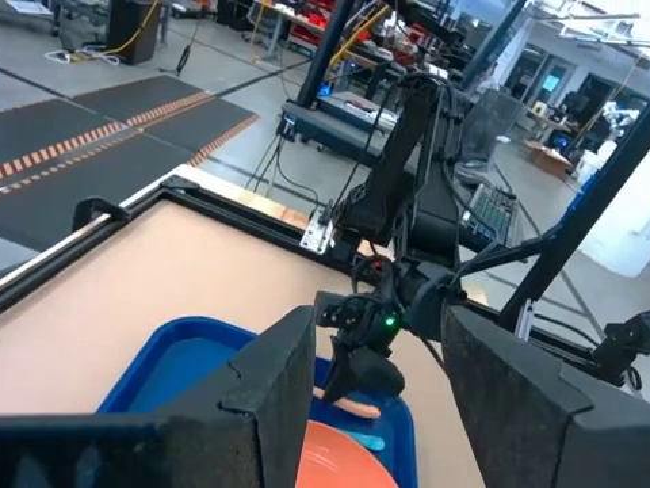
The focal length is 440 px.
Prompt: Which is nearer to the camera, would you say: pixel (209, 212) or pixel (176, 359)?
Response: pixel (176, 359)

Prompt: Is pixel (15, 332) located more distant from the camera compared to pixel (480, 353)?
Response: yes

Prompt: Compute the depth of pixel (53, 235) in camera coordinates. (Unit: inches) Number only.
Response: 78.2

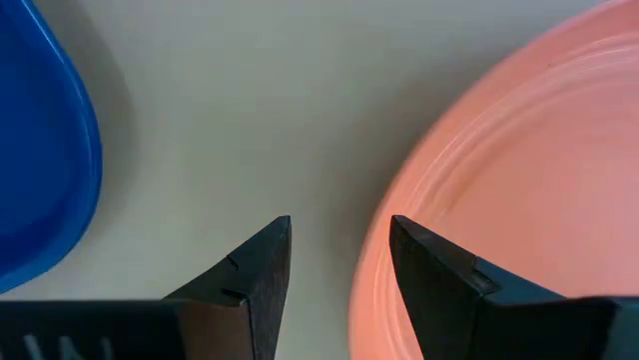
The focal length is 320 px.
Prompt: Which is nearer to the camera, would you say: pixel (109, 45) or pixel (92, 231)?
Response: pixel (109, 45)

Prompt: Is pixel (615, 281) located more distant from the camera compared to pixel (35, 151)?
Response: yes

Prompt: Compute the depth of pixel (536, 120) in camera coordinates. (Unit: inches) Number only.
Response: 5.5

